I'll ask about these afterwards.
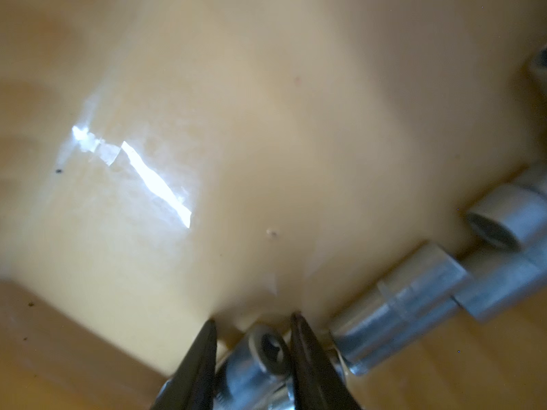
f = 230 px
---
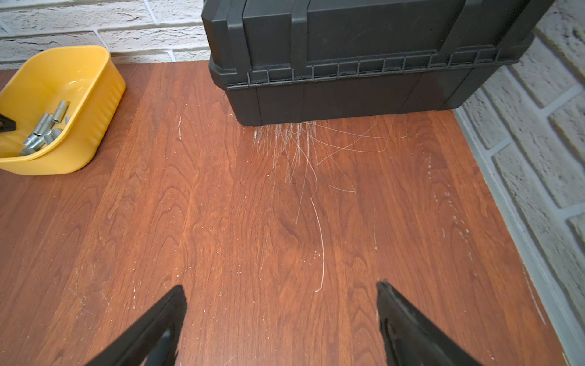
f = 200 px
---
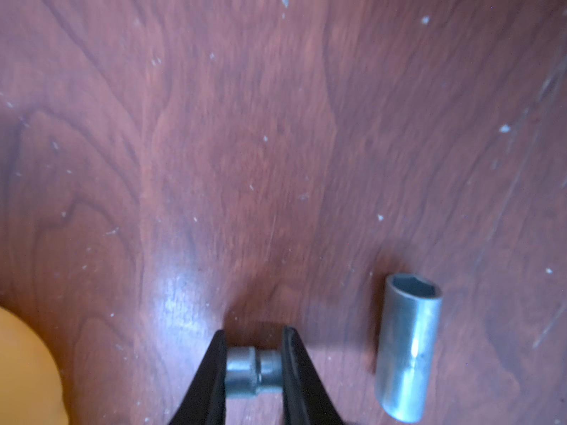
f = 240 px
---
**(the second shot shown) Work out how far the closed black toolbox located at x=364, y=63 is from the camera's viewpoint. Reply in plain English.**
Close to 26.6 cm.

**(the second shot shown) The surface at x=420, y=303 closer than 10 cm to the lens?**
No

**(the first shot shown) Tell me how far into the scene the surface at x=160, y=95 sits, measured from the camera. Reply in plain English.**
About 5.9 cm from the camera.

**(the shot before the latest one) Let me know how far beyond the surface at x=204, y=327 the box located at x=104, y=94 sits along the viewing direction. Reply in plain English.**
Around 14.4 cm deeper.

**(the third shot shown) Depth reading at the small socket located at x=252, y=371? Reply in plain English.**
8.7 cm from the camera.

